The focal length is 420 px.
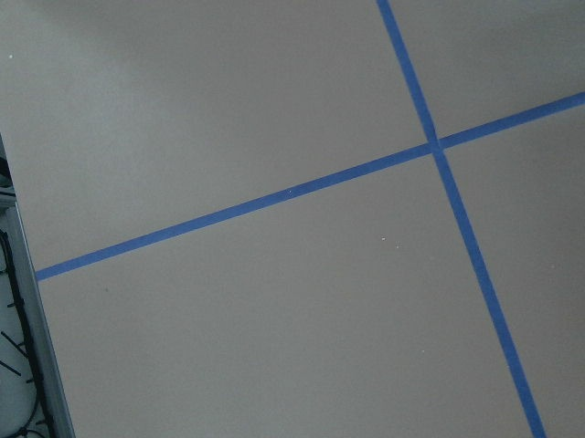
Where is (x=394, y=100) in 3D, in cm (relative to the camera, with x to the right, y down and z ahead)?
(8.8, -10.4, 36.8)

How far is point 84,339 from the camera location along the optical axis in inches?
15.74

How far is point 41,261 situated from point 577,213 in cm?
48.2

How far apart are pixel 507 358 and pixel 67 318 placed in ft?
1.295

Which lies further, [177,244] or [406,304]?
[177,244]

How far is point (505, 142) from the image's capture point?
35.3 cm

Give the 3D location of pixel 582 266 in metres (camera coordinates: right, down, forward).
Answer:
(0.233, 0.037, 0.340)

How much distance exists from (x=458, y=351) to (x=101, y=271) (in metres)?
0.327

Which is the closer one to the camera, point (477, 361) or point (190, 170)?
point (477, 361)

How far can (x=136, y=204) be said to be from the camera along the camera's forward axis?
39.9 centimetres

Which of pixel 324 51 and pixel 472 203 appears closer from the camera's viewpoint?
pixel 472 203

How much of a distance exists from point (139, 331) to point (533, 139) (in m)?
0.383

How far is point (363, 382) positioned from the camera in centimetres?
36.0

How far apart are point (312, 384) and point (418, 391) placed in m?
0.089

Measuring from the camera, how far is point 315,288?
0.370 meters

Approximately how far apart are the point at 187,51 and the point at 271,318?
0.261 m

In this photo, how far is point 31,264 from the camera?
1.376 feet

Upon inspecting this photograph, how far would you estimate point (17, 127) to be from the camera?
16.64 inches

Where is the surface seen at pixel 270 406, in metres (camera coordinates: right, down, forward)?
(-0.020, 0.163, 0.371)

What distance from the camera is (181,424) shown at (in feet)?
1.254

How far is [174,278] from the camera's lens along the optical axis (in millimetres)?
390
